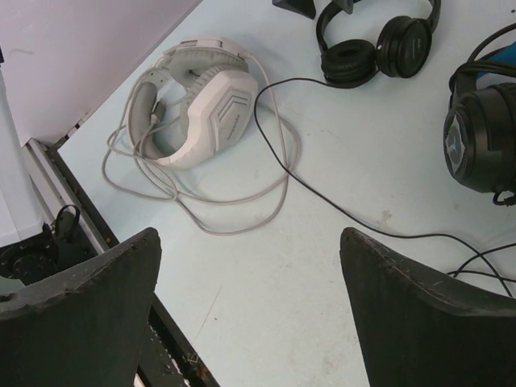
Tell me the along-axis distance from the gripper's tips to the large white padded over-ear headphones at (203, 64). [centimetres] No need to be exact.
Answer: 34 cm
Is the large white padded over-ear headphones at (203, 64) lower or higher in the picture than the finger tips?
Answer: higher
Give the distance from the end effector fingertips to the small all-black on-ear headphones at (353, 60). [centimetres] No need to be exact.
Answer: 35 cm
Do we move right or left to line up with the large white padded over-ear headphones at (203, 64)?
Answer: left
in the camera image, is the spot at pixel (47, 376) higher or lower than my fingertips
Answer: lower
